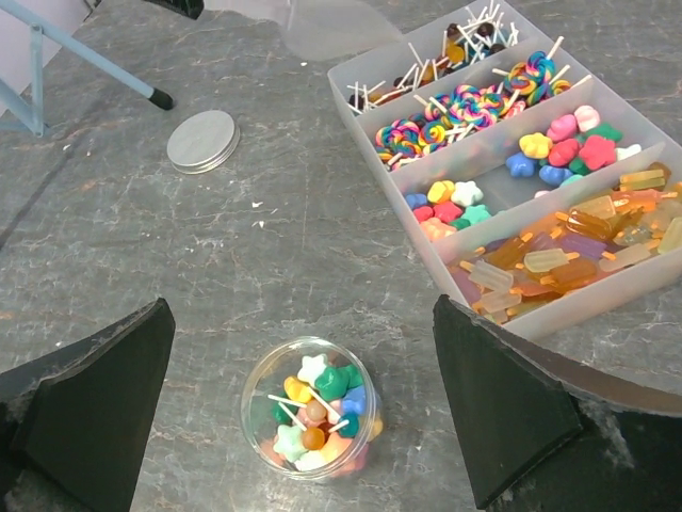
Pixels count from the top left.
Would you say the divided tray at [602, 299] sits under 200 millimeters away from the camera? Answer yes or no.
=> No.
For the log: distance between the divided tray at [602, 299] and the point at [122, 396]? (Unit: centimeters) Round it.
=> 29 centimeters.
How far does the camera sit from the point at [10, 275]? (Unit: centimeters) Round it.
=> 47 centimeters.
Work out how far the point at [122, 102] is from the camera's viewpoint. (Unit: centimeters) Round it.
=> 59 centimeters.
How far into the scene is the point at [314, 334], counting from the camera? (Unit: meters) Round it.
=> 0.36 meters.
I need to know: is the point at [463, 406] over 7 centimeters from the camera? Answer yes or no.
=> Yes.
